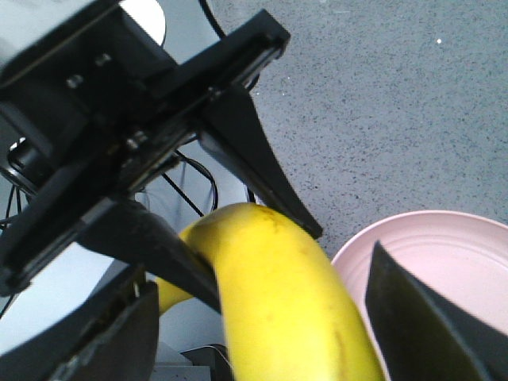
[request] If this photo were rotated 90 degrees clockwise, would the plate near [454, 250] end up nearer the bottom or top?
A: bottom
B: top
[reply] A: bottom
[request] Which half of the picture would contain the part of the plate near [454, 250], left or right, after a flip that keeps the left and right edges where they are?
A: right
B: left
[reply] A: right
